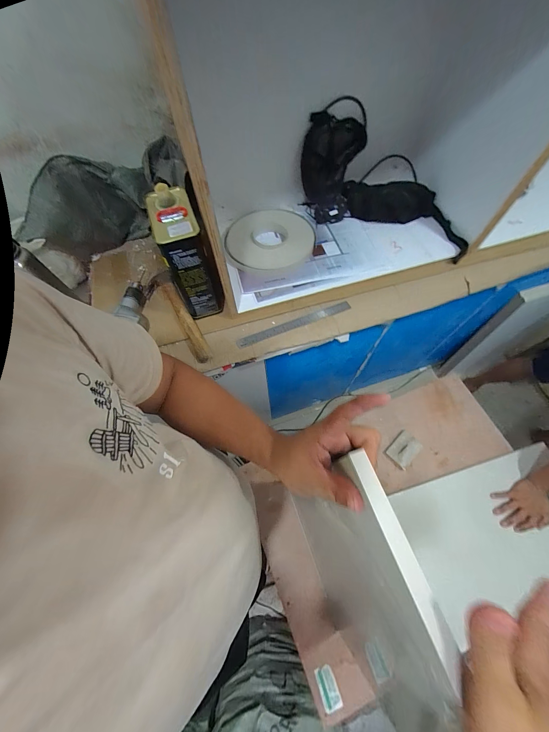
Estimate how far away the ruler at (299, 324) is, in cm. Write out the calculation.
Edges: (236, 345), (348, 304)
True span ≈ 32.4 cm
Span in the image = √((348 - 236)² + (345 - 304)²) = 119 px
Focal length ≈ 260 px
Depth = focal length · true span / span in the image = 260 · 32.4 / 119 = 70.8 cm
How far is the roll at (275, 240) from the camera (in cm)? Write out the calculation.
Edges: (224, 239), (315, 239)
True span ≈ 27.6 cm
Span in the image = 315 - 224 = 91 px
Depth = focal length · true span / span in the image = 260 · 27.6 / 91 = 78.9 cm
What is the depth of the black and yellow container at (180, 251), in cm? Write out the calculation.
Edges: (158, 182), (211, 316)
True span ≈ 35.2 cm
Span in the image = √((211 - 158)² + (316 - 182)²) = 144 px
Depth = focal length · true span / span in the image = 260 · 35.2 / 144 = 63.6 cm
